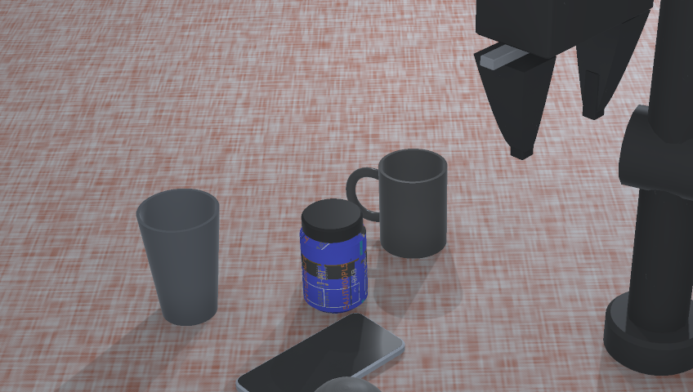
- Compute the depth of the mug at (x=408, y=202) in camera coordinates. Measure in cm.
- 122.1 centimeters
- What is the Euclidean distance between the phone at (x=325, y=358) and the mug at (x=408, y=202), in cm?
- 19.0 centimeters
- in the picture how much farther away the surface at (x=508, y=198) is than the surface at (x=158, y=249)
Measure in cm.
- 22.3 centimeters
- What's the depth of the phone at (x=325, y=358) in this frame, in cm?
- 111.3 centimeters
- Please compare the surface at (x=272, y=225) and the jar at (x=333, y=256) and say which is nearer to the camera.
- The jar at (x=333, y=256)
